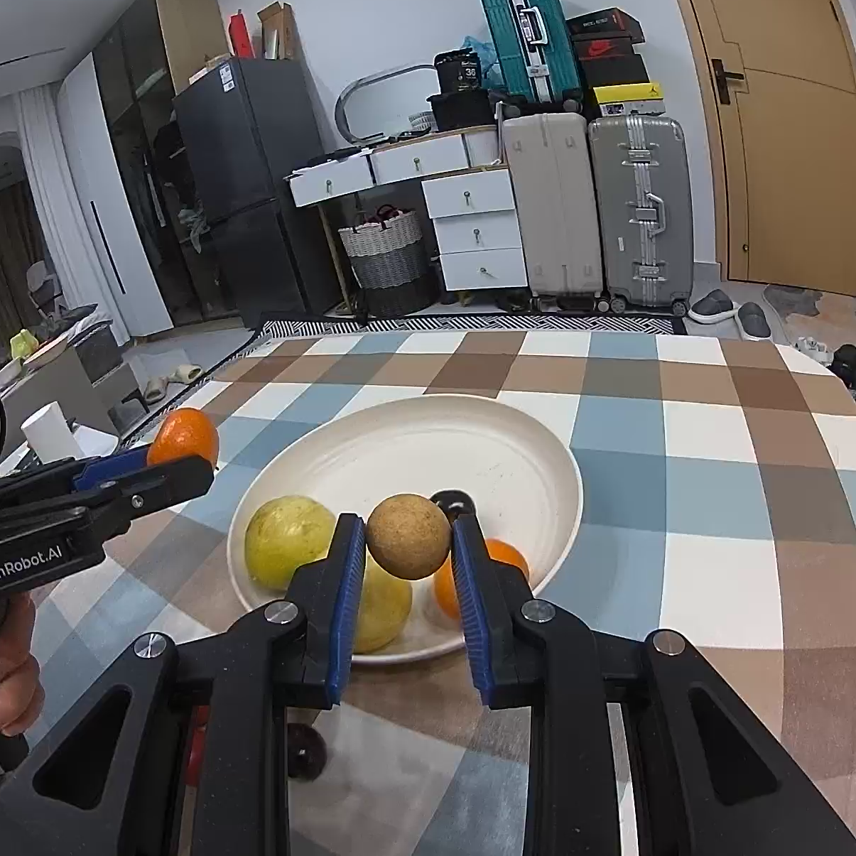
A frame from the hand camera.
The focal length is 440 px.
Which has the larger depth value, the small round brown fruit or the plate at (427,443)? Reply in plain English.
I think the plate.
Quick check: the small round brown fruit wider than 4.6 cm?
no
